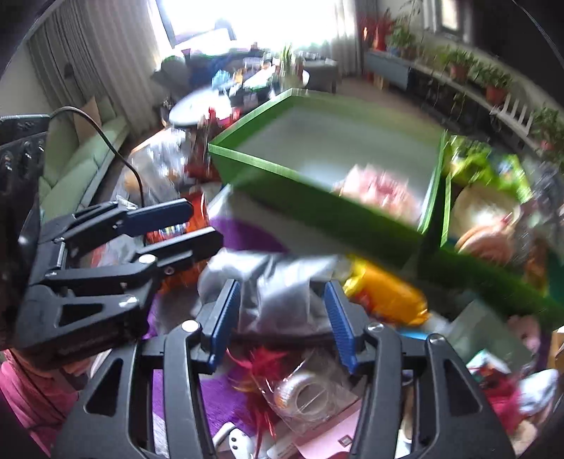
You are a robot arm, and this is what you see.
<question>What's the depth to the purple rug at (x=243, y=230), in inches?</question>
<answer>10.3 in.</answer>
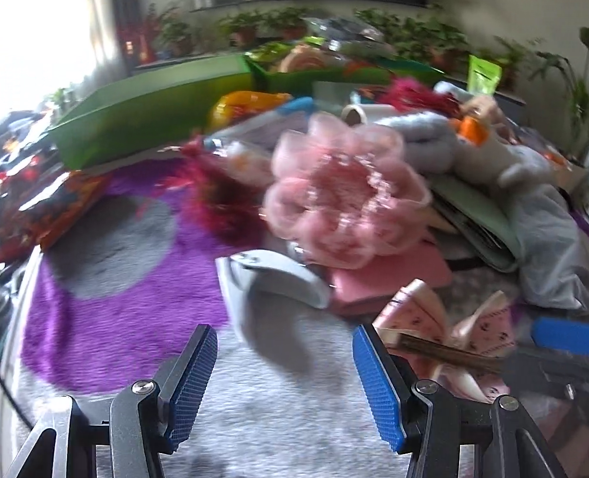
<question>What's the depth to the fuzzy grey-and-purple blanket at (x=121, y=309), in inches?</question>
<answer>6.4 in.</answer>
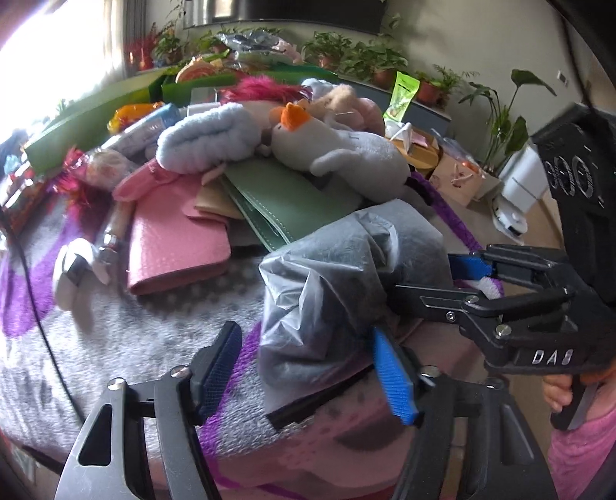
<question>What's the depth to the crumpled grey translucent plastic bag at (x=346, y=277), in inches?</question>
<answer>4.3 in.</answer>
